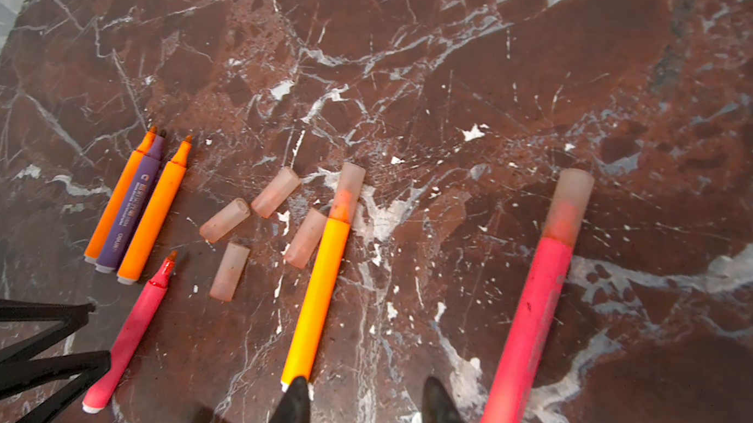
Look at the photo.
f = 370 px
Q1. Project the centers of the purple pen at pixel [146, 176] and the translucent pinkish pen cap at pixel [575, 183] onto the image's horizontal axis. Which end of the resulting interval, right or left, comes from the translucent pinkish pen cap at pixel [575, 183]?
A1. right

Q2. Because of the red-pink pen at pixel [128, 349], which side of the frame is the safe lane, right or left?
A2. right

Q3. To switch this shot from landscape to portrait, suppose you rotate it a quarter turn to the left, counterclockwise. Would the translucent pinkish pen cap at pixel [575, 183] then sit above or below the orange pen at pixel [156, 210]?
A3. above

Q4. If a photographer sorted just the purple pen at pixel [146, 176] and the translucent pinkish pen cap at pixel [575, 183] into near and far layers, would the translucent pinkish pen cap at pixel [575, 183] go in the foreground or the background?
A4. the foreground

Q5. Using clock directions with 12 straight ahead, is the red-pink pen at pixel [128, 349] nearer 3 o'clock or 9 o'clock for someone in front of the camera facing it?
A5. 3 o'clock

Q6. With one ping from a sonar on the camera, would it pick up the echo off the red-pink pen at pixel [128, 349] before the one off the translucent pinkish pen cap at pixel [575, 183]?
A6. no

